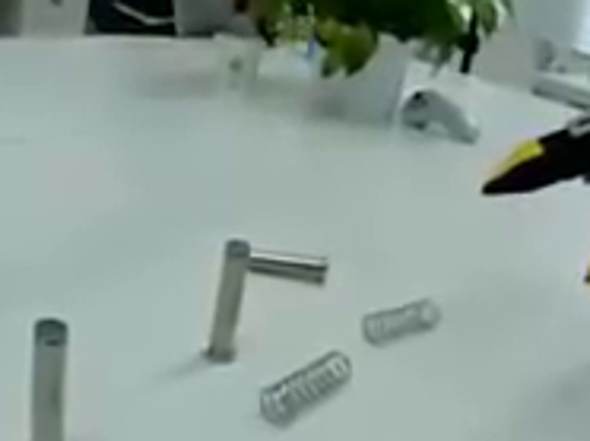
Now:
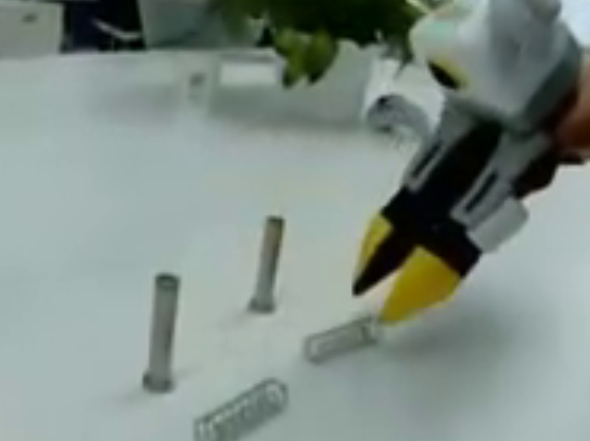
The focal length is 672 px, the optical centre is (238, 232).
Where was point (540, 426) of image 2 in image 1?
[588, 415]
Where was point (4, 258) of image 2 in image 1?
[52, 226]
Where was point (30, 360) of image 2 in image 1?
[89, 325]
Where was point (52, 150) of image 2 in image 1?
[92, 126]
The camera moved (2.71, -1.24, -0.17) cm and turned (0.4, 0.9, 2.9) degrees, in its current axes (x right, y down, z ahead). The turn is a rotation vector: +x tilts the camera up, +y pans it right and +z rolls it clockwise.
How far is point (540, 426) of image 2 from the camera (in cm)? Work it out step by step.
Same point in image 1: (588, 415)
Lens distortion: too large to triangulate
Estimated depth ≈ 31.8 cm
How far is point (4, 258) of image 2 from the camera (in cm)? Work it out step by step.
Same point in image 1: (52, 226)
Lens distortion: too large to triangulate
Estimated depth ≈ 43.0 cm
